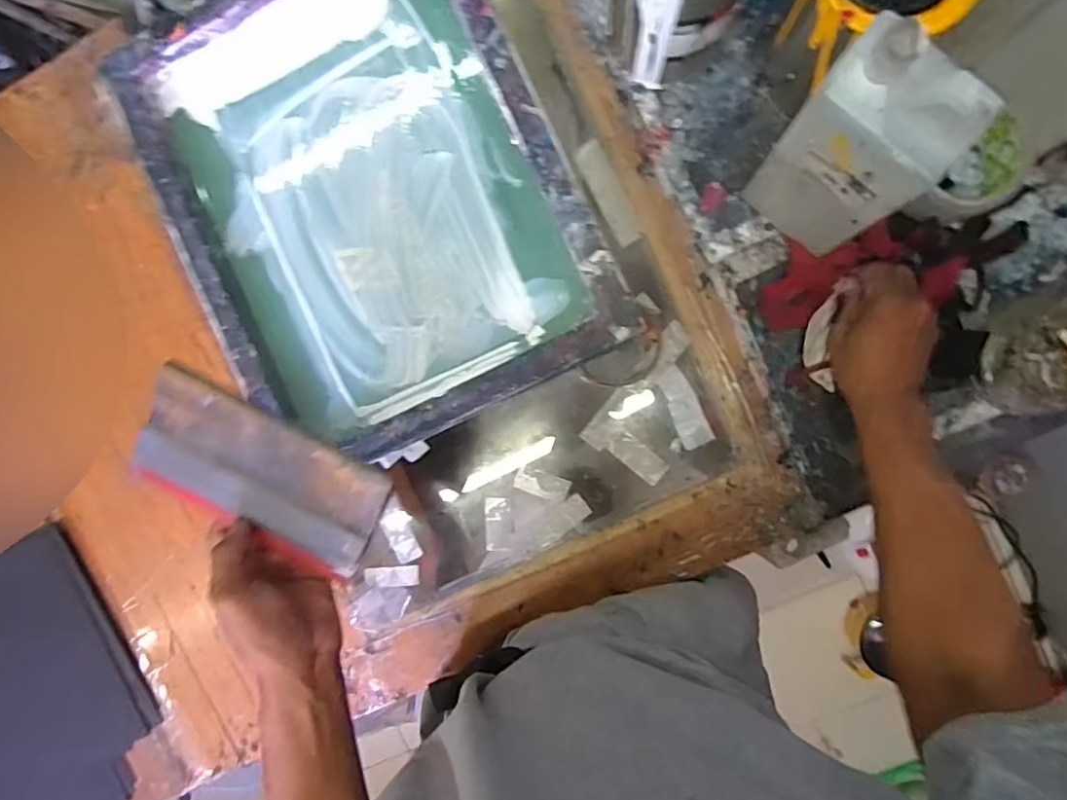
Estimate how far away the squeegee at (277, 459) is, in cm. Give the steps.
Endpoints: (148, 414), (375, 532)
Actual span ≈ 18.1 cm
Span in the image = √((375 - 148)² + (532 - 414)²) = 256 px
Focal length ≈ 580 px
Distance = focal length · actual span / span in the image = 580 · 18.1 / 256 = 41.0 cm
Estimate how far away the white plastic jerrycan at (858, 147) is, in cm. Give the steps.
Endpoints: (947, 56), (786, 237)
Actual span ≈ 17.8 cm
Span in the image = √((947 - 786)² + (237 - 56)²) = 242 px
Distance = focal length · actual span / span in the image = 580 · 17.8 / 242 = 42.7 cm
